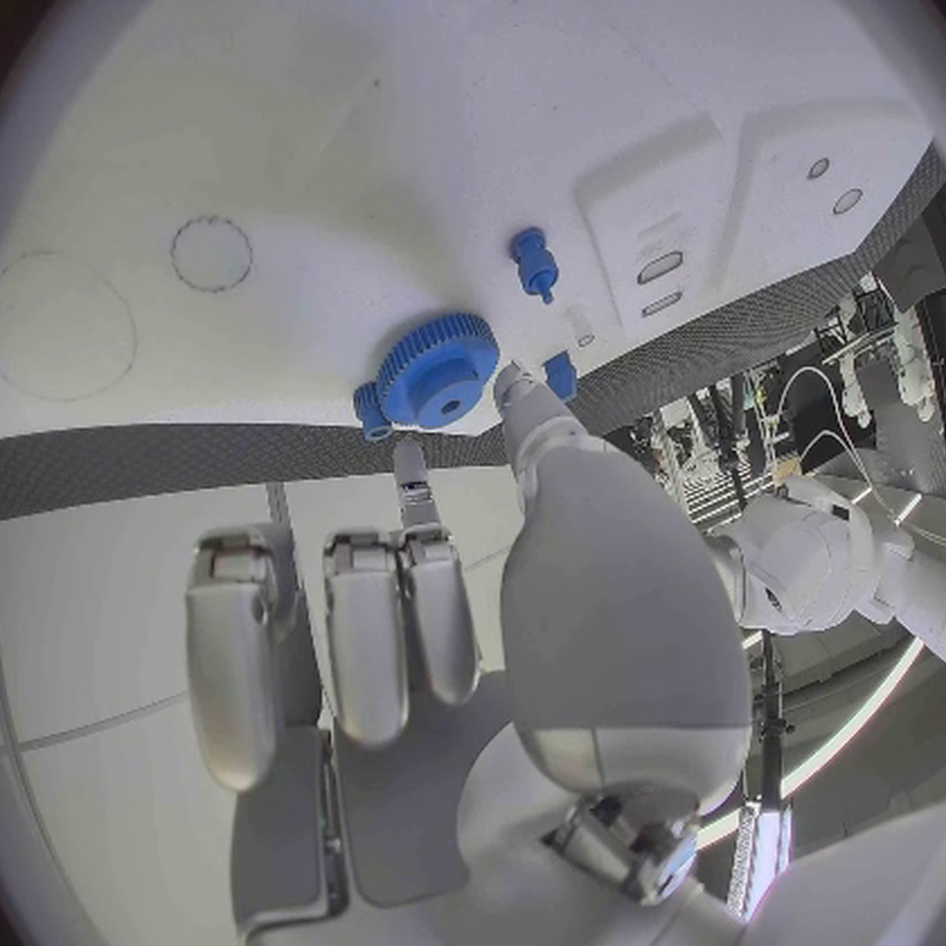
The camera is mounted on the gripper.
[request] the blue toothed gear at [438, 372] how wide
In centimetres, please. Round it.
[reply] 6 centimetres
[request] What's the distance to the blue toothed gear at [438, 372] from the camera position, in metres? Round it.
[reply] 0.13 metres
